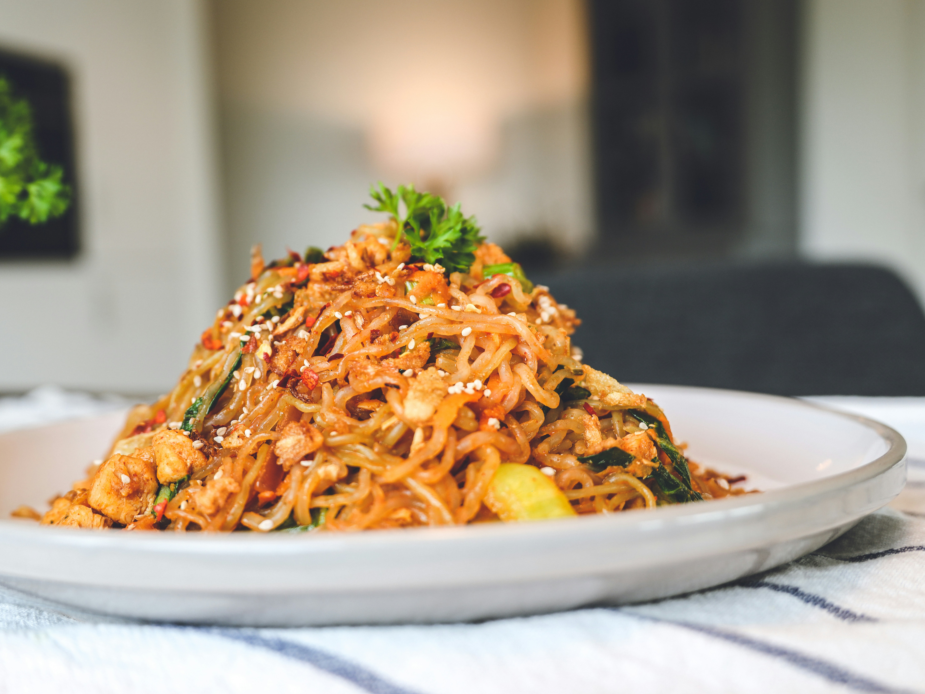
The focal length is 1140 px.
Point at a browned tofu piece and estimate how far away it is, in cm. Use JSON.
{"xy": [124, 487], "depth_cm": 28.0}
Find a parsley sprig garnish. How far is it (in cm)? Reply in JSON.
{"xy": [430, 226], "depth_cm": 31.1}
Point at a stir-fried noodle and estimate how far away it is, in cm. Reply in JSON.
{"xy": [384, 409], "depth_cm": 27.1}
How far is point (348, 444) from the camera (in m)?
0.268
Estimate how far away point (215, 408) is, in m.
0.307
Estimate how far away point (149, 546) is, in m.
0.204
